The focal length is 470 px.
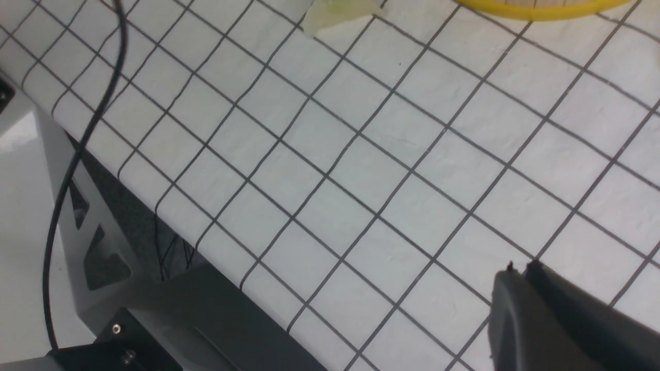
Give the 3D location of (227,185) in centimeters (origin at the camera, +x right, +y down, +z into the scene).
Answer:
(-8.6, -0.7, 35.7)

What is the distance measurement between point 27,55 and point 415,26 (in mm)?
358

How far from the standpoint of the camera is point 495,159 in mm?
308

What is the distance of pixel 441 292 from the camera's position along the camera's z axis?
0.302 meters

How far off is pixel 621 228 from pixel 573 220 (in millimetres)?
27

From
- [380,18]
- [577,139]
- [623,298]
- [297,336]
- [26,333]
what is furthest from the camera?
[26,333]

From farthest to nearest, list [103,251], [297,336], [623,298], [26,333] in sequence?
[103,251]
[26,333]
[297,336]
[623,298]

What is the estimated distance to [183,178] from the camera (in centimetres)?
36.8

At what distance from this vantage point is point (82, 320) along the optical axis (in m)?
0.507

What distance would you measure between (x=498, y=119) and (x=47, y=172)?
16.94 inches

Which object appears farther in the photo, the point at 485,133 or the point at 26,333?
the point at 26,333

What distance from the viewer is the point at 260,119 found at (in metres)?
0.360

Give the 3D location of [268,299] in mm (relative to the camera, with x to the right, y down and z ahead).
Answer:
(-50, 75, 332)

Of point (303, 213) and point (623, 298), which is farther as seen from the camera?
point (303, 213)

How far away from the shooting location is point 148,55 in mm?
398

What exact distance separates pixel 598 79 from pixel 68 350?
418 mm

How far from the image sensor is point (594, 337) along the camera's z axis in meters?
0.083

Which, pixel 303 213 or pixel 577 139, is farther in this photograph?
pixel 303 213

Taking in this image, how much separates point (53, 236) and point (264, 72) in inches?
11.81

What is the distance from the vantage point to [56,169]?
476 millimetres

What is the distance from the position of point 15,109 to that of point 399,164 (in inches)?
14.70

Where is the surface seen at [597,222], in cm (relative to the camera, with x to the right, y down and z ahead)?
(15.7, 1.8, 28.6)

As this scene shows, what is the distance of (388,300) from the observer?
12.19 inches
